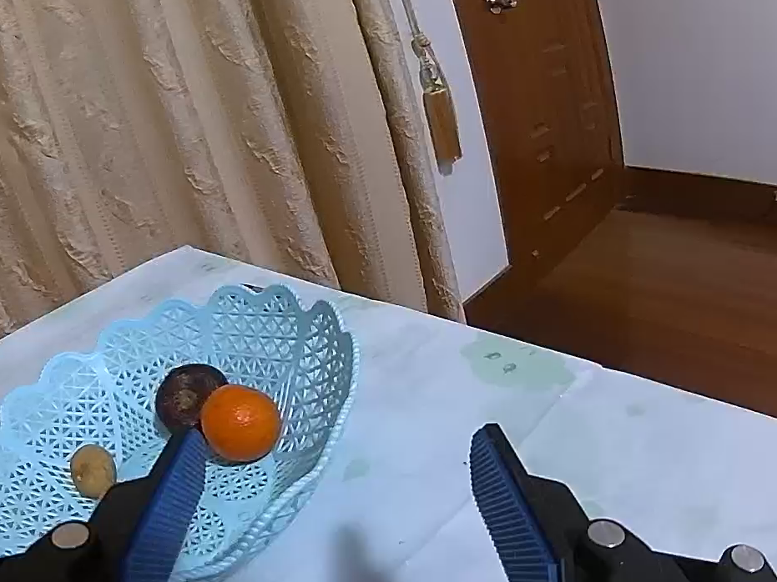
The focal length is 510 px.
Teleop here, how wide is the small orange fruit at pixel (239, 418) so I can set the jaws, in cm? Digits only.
3.8

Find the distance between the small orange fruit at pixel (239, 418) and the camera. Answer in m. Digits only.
0.227

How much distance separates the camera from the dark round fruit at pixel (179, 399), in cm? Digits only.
26.0

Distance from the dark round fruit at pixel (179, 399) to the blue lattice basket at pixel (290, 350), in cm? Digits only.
6.5

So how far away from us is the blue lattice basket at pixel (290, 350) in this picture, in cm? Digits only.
26.8

